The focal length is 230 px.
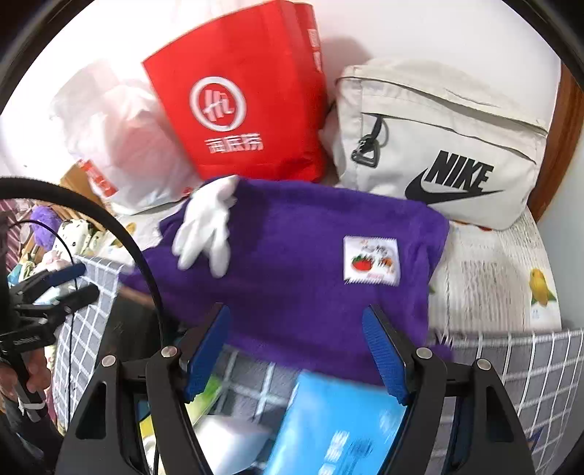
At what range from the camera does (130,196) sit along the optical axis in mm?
325

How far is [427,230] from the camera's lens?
0.707 feet

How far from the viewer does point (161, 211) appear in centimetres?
38.4

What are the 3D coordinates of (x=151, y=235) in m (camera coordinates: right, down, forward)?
(-0.266, -0.024, 0.350)

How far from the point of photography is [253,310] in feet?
0.763

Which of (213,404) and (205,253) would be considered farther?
(205,253)

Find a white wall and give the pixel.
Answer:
[438, 33]

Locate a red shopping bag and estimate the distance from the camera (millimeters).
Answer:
(248, 102), 226 millimeters

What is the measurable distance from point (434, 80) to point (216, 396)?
1.385ft

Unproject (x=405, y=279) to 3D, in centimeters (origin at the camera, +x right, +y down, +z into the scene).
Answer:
(11.5, 3.3, 21.7)

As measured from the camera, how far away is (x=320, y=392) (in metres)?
0.135

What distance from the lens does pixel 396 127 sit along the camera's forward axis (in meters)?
0.208

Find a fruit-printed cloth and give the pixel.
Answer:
[511, 277]

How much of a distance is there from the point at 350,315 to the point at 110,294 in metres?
0.375

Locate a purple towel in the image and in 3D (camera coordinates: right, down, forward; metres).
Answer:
(310, 263), at (0.016, 0.017, 0.256)

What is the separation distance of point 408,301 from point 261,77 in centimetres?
28.2

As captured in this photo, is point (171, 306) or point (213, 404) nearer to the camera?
point (213, 404)

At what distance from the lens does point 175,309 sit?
0.688 ft

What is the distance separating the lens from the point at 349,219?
0.281 m

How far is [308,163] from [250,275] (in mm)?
165
